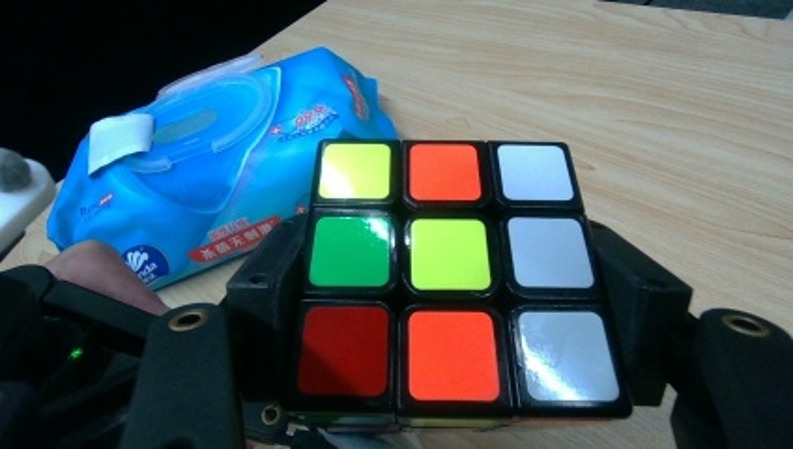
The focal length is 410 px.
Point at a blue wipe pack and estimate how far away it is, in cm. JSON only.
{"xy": [182, 201], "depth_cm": 23.3}
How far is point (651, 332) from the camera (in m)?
0.070
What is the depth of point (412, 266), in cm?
8.6
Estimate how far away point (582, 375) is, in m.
0.074
